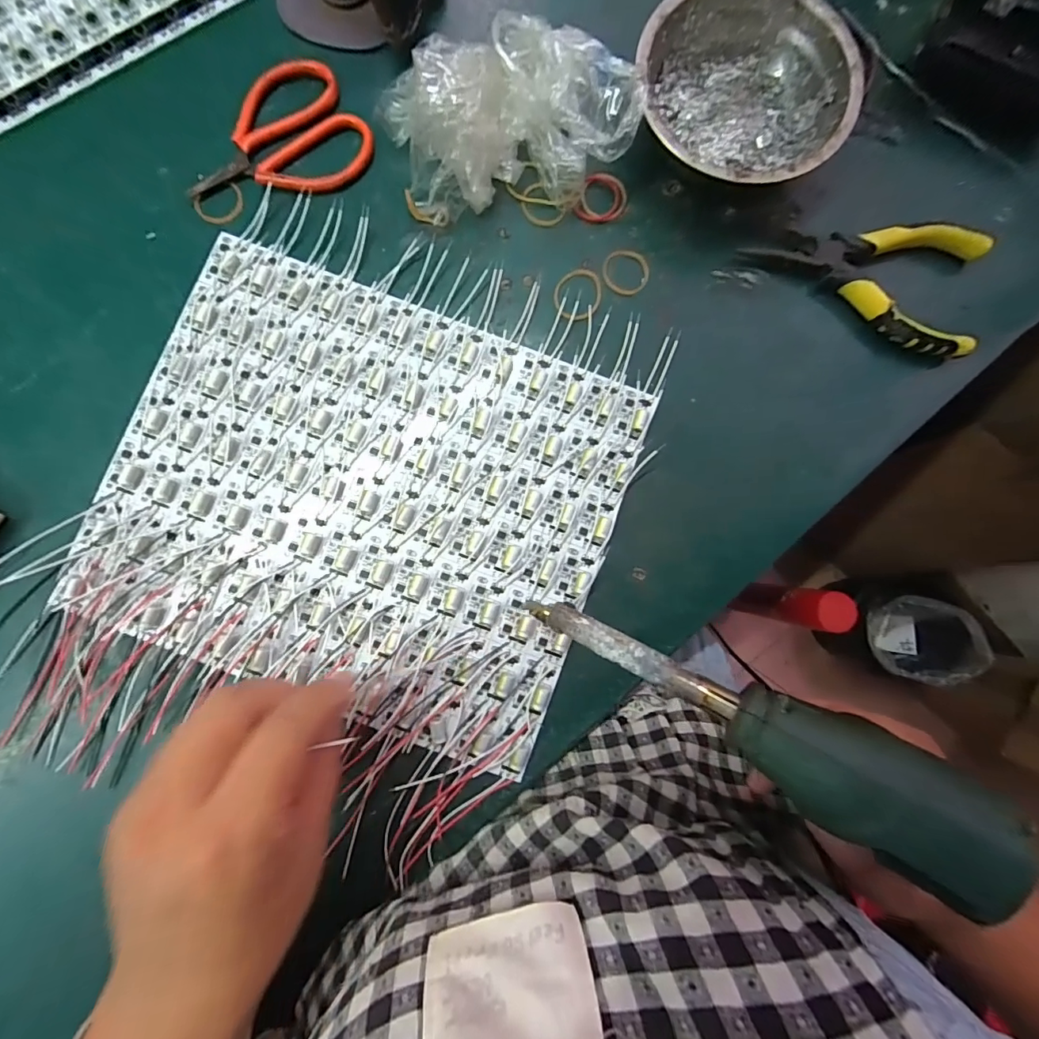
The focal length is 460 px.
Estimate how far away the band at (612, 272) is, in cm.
28.8
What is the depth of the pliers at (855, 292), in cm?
28.3
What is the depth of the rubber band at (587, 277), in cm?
28.5
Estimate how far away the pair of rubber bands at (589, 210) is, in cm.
29.0
